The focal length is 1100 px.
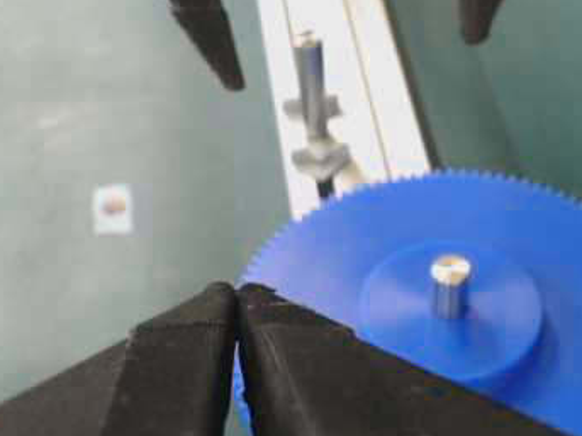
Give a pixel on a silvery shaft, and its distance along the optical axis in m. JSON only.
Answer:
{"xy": [450, 284], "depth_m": 0.332}

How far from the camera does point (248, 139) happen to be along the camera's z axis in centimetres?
52.5

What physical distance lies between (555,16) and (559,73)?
0.045 metres

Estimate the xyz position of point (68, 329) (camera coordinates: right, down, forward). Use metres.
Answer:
(-0.093, 0.047, 0.454)

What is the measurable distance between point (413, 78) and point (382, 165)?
0.285 feet

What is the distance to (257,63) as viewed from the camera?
56.1cm

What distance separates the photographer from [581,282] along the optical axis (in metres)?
0.355

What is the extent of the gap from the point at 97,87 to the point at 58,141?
0.042 metres

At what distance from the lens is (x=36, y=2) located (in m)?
0.620

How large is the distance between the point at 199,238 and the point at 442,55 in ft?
0.530

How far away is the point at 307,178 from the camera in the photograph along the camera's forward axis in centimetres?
46.7

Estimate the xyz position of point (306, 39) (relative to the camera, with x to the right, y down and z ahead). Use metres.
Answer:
(0.006, -0.070, 0.441)

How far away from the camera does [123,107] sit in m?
0.550

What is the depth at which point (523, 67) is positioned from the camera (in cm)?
54.2

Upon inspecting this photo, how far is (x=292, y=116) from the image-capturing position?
493mm
